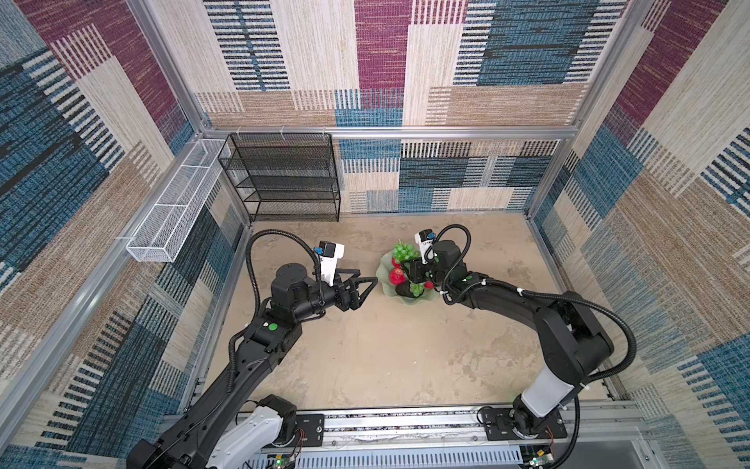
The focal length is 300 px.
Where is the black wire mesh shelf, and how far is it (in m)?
(273, 176), 1.125 m
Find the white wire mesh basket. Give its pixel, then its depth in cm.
(159, 237), 71.5 cm
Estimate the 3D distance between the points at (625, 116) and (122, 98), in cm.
123.5
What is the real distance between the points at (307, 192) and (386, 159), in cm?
35.1
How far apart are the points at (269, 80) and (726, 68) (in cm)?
101.4
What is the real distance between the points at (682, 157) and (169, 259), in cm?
114.1
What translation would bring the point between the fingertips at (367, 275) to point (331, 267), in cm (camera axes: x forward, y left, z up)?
-8.0, 7.2, 2.5
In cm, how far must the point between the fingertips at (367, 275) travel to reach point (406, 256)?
21.6
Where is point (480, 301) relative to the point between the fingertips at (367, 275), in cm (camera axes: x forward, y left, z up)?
-6.1, -25.0, -5.0
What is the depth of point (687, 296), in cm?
63.8
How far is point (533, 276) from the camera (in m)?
1.041
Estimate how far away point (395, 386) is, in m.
0.819
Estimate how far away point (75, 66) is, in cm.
56.2
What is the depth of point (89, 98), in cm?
58.7
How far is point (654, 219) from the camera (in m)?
0.709
